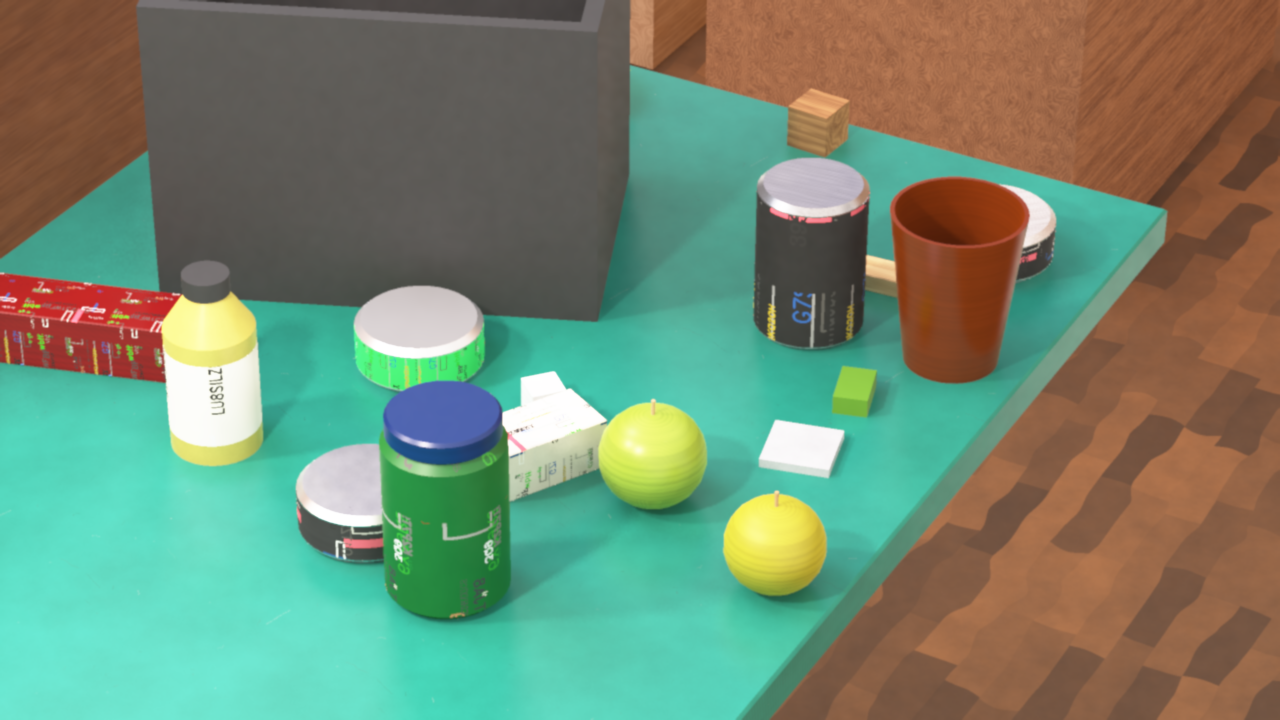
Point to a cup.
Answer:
(955, 273)

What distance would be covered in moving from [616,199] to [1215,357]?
1672mm

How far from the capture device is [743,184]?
8.220ft

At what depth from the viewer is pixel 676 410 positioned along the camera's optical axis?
215.8 centimetres

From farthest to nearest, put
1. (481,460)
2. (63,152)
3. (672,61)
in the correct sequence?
(672,61), (63,152), (481,460)

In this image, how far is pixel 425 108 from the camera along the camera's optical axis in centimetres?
227.4

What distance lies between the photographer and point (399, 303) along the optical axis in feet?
7.56

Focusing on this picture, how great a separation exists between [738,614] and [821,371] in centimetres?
27.1

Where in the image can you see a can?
[810, 253]

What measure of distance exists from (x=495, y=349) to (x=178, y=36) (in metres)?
0.29

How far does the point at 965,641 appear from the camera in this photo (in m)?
3.52

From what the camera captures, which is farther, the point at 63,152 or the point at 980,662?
the point at 980,662

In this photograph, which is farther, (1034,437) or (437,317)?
(1034,437)

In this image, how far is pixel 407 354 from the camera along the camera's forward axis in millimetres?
2257

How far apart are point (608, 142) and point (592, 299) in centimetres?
10.7

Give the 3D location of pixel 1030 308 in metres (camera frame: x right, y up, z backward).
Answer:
(0.265, 0.035, -2.369)

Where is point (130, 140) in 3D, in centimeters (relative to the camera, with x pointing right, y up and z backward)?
(-41.4, 17.8, -283.8)

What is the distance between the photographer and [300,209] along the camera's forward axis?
2327mm

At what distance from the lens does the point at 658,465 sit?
6.994 feet
